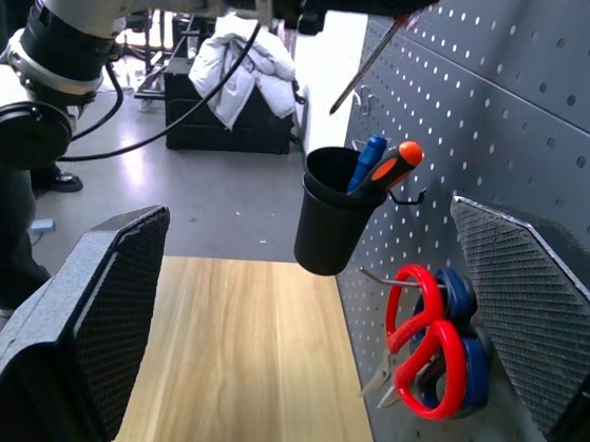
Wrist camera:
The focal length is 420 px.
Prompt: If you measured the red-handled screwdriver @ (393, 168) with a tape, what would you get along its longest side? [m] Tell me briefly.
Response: Physically, the red-handled screwdriver @ (393, 168) is about 0.064 m in length.

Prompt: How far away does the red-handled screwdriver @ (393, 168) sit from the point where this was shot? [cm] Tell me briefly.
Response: From the lens, the red-handled screwdriver @ (393, 168) is about 34.5 cm away.

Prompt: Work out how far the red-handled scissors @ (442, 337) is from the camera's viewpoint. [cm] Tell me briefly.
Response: The z-distance from the camera to the red-handled scissors @ (442, 337) is 25.1 cm.

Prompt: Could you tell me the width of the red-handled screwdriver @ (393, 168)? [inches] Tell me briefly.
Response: A gripper closing on the red-handled screwdriver @ (393, 168) needs an opening of about 0.9 in.

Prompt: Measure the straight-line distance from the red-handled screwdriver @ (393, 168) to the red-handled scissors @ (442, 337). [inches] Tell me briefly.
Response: The Euclidean distance from the red-handled screwdriver @ (393, 168) to the red-handled scissors @ (442, 337) measures 5.6 in.

